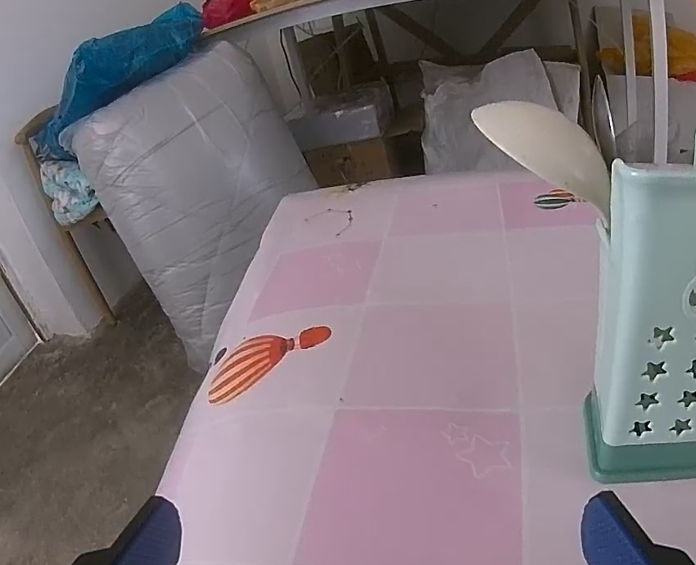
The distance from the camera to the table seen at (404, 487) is 8 inches.
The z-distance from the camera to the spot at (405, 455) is 9 inches.
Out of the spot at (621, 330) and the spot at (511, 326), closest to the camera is the spot at (621, 330).
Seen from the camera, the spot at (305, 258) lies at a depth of 17 inches.
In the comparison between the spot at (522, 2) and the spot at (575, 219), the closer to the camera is the spot at (575, 219).
